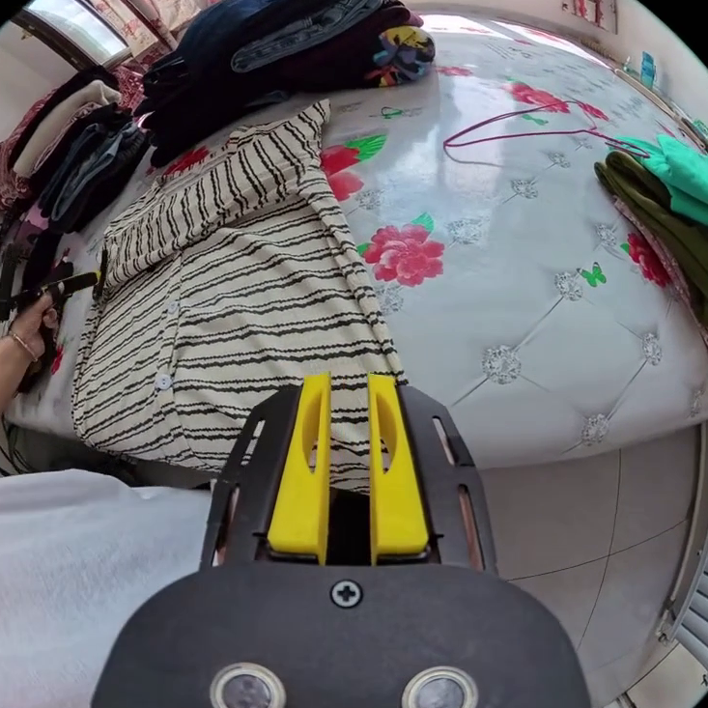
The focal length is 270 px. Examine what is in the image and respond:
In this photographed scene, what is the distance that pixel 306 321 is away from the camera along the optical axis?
0.258 meters

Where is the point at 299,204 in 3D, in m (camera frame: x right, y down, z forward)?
(-0.065, -0.191, 0.312)

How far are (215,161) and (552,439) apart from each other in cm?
67.1

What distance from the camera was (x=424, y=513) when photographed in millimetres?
62

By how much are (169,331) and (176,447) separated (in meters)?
0.146

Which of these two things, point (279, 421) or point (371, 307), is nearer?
point (279, 421)

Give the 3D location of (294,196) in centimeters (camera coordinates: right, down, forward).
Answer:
(-7.1, -19.9, 30.5)

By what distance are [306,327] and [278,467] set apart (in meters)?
0.194

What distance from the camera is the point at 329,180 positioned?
1.043ft

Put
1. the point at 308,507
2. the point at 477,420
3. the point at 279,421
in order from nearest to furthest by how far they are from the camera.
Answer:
the point at 308,507 < the point at 279,421 < the point at 477,420

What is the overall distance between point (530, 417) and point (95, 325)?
0.660 m

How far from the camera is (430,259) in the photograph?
256 millimetres

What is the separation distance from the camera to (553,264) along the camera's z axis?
230mm

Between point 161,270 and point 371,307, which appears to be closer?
point 371,307

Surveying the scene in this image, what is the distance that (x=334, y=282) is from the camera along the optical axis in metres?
0.268

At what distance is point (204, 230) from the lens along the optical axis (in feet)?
1.067

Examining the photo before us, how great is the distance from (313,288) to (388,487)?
0.230 meters

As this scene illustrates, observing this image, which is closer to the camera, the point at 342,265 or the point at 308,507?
the point at 308,507

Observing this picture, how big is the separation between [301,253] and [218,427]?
20.9 centimetres

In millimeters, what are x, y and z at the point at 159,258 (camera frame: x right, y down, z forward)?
(-300, -158, 344)

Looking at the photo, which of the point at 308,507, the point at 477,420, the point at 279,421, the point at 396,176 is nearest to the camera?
the point at 308,507

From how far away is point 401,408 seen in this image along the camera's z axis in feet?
0.318

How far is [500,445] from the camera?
203 millimetres
